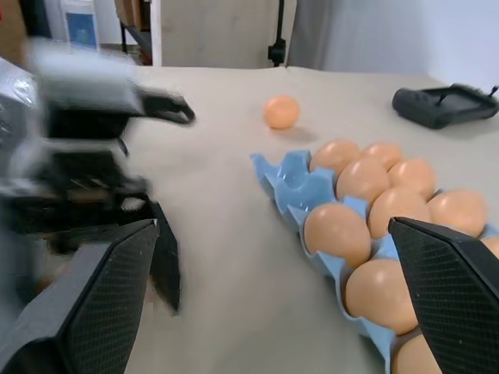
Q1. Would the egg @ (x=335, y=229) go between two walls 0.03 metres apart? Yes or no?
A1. No.

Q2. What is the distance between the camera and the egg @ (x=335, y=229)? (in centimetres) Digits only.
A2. 22.3

